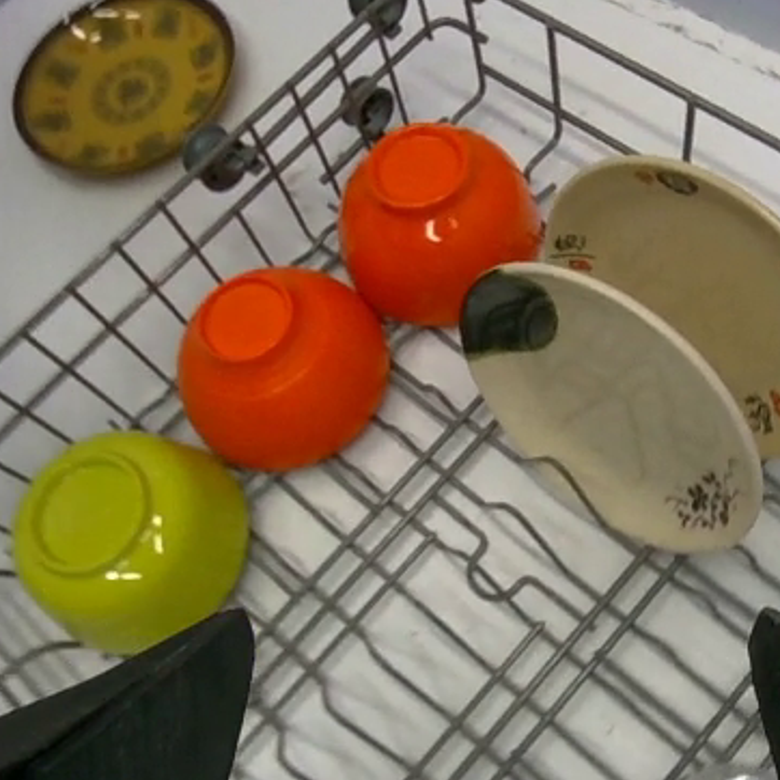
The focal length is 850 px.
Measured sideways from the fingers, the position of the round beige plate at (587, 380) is 4 centimetres to the right.
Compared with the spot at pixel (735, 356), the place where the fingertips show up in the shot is lower.
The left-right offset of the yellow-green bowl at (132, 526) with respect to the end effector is 17 centimetres to the left.
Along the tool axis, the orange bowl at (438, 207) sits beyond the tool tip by 29 centimetres.
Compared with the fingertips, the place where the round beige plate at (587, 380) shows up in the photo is higher.
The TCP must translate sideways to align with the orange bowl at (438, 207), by 3 centimetres to the left.
